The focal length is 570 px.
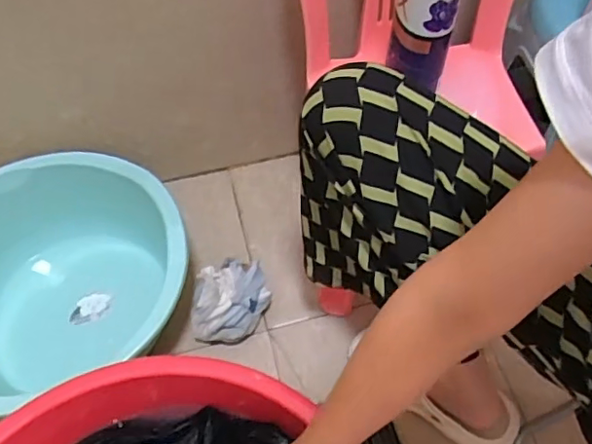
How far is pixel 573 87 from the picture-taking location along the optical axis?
0.285m

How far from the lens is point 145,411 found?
27.50 inches

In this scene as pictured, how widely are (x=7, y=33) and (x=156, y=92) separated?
0.204 meters

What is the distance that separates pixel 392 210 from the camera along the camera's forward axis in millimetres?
513

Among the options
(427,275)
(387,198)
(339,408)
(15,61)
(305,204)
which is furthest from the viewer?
(15,61)

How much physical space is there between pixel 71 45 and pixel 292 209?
0.414m

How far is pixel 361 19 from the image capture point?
798mm

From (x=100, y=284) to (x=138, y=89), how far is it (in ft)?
1.006

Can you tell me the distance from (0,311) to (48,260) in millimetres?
95

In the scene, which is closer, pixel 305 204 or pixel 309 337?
pixel 305 204

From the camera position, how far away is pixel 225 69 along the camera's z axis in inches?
34.36

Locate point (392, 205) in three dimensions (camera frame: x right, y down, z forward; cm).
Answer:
(8.8, -1.5, 51.1)

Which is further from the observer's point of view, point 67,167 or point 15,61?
point 67,167

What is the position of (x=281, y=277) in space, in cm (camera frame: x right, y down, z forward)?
(-2.2, 9.0, 93.7)

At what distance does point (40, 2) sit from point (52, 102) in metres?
0.161

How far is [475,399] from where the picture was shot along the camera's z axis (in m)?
0.744

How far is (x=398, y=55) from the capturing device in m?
0.699

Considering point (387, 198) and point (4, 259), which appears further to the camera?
point (4, 259)

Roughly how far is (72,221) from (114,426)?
0.338 m

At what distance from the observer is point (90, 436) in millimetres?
699

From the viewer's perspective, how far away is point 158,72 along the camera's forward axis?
84.2 cm

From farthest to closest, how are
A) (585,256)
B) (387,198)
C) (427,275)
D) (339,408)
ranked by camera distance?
(387,198)
(339,408)
(427,275)
(585,256)

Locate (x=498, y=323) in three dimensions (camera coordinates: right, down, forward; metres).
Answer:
(0.140, 0.070, 0.386)
